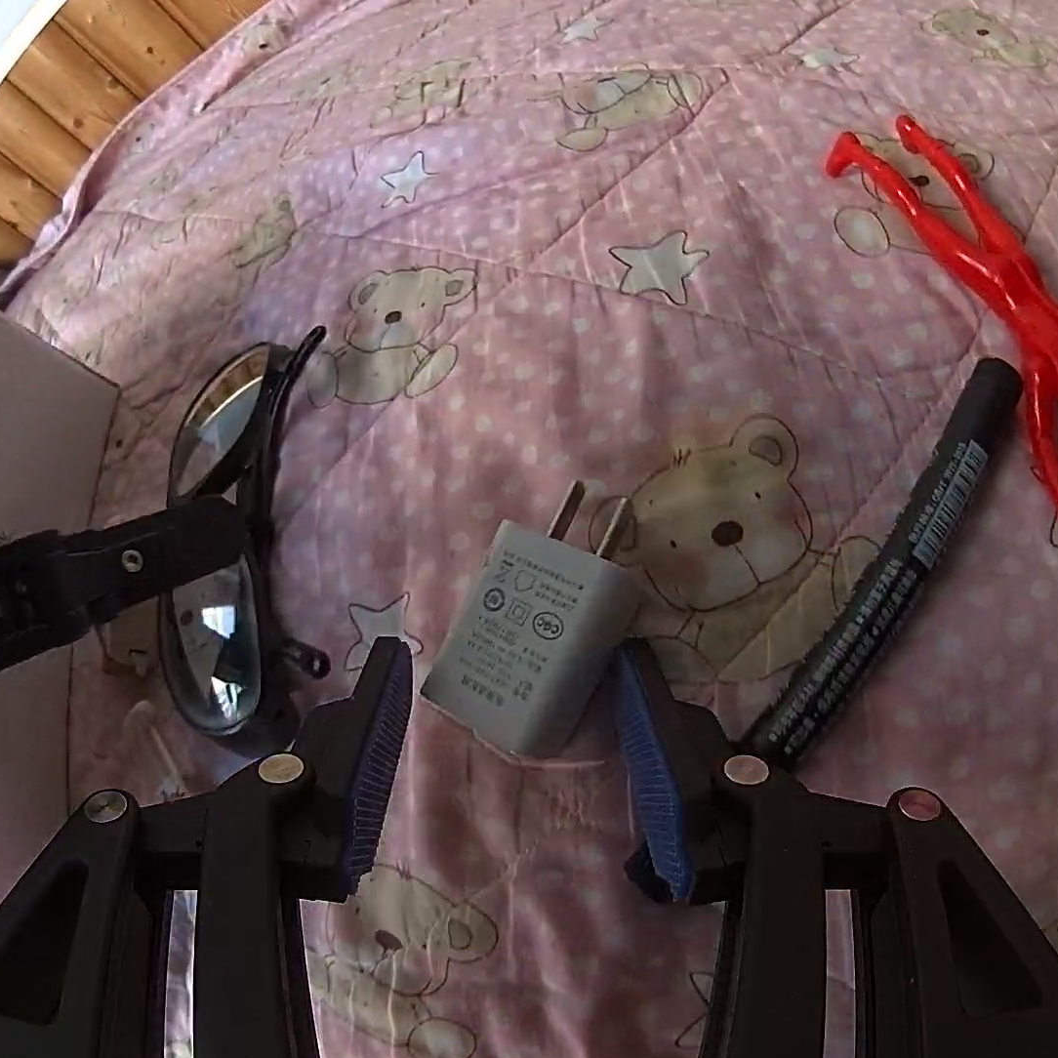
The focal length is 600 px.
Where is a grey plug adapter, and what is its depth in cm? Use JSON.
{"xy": [518, 669], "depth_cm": 11.3}
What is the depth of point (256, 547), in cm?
18.0
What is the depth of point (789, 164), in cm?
15.1
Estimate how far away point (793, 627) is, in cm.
11.2
